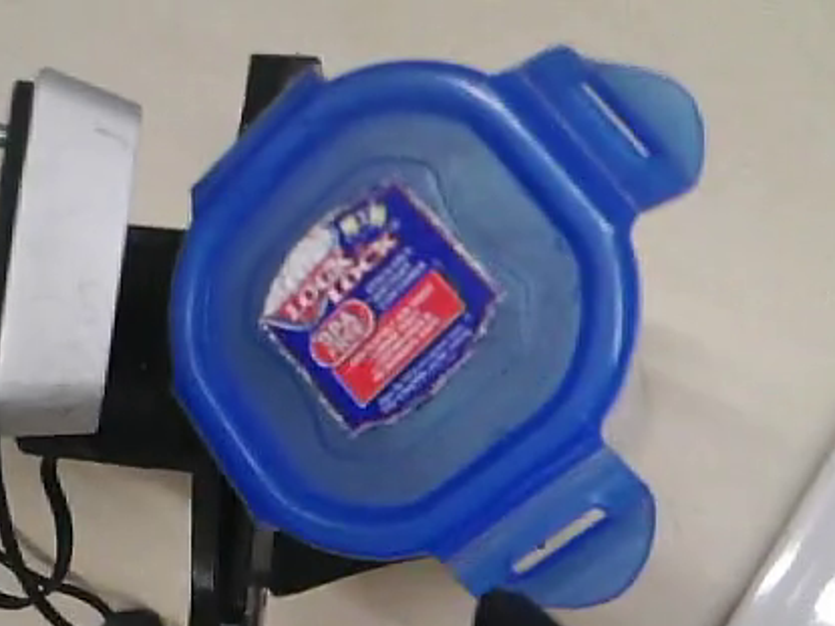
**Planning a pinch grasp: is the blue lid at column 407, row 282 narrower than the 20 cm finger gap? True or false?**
true

